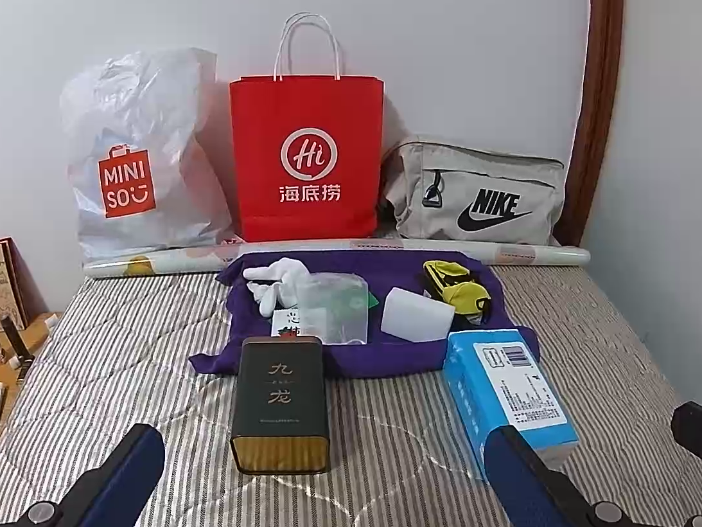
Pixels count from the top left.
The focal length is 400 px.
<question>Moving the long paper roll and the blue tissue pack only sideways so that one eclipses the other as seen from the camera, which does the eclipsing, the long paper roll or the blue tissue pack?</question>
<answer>the blue tissue pack</answer>
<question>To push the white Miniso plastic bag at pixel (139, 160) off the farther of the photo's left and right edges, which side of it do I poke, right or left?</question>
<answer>left</answer>
